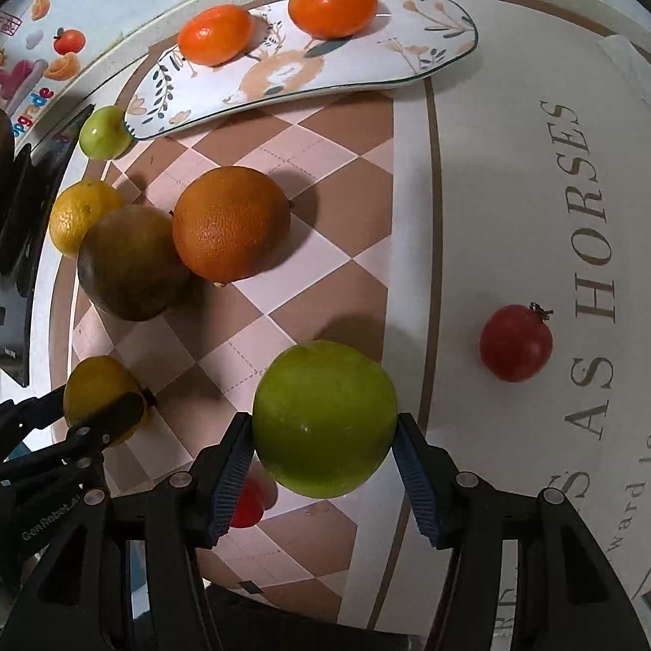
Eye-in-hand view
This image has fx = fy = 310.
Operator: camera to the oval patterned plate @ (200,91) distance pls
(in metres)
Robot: 0.171 m
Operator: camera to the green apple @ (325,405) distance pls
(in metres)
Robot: 0.092 m
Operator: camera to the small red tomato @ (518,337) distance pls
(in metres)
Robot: 0.101 m
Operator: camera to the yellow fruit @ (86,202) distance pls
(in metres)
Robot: 0.146 m
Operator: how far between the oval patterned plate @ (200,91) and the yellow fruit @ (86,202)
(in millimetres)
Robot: 124 mm
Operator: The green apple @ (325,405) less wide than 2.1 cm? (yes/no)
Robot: no
